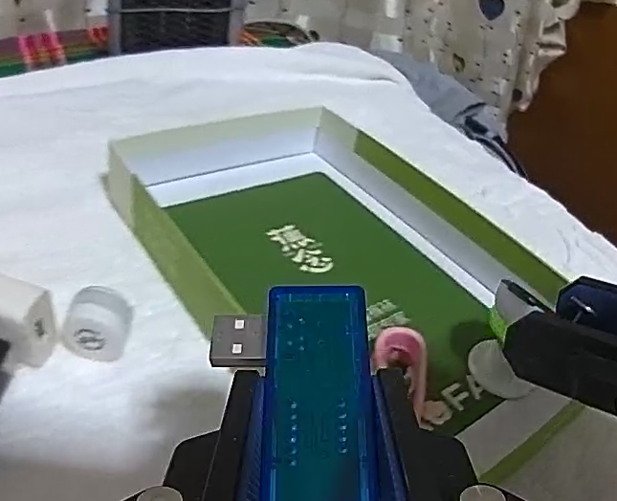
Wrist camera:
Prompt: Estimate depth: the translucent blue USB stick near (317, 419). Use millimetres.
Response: 107 mm.

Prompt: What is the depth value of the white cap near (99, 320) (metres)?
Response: 0.216 m.

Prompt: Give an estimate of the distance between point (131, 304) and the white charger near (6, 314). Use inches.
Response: 2.5 in.

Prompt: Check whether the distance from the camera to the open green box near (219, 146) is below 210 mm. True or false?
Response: False.

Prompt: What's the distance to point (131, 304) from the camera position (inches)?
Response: 10.1 in.

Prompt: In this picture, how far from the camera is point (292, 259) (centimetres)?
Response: 29.6 cm.

